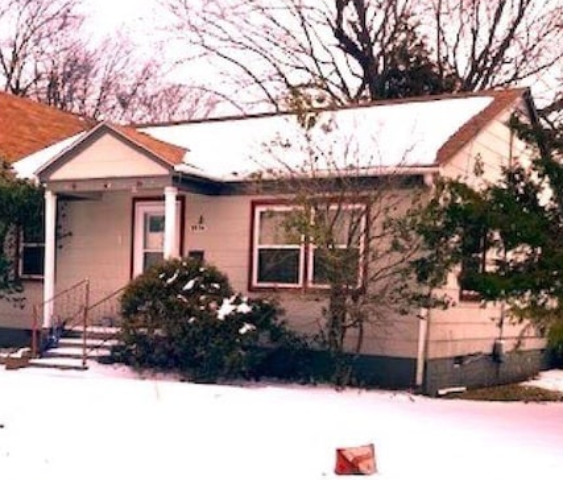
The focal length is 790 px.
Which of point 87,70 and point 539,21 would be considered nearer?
point 539,21

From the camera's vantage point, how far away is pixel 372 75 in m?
26.5

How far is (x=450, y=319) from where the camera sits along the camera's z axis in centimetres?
1255

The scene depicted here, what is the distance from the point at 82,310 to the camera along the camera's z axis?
14.4m

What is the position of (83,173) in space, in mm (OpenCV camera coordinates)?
(-3389, -1141, 13538)

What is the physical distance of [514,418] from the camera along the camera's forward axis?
369 inches

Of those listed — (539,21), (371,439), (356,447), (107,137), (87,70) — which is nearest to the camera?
(356,447)

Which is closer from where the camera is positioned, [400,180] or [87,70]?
[400,180]

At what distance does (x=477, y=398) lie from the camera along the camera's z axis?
12.2 meters

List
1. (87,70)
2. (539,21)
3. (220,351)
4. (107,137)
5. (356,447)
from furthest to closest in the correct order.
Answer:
(87,70), (539,21), (107,137), (220,351), (356,447)

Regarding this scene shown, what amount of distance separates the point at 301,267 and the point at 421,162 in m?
2.60

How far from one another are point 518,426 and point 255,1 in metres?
21.3

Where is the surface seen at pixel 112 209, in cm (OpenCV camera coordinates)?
(-311, -57, 1459)

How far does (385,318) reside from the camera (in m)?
11.8

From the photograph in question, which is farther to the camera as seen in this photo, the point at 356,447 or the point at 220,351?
the point at 220,351

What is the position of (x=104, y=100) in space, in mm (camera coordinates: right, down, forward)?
(-8575, -6752, 38289)

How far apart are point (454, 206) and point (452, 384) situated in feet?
16.1

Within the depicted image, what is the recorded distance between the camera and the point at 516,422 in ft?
29.6

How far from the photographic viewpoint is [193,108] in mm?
36134

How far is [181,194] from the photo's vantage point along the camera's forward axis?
540 inches

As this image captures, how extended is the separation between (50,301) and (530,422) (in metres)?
8.67

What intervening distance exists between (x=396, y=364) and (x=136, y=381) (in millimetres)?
3830

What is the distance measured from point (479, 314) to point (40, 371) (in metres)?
7.32
